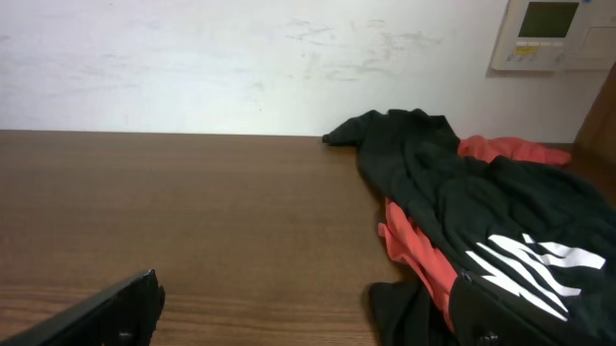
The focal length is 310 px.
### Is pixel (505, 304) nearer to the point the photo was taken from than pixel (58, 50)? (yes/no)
Yes.

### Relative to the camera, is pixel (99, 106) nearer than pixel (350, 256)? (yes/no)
No.

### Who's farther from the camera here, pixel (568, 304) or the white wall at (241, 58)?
The white wall at (241, 58).

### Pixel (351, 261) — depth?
33.3 cm.

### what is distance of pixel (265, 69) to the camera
56.6 cm.

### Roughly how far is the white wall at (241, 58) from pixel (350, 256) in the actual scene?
40.1 cm.

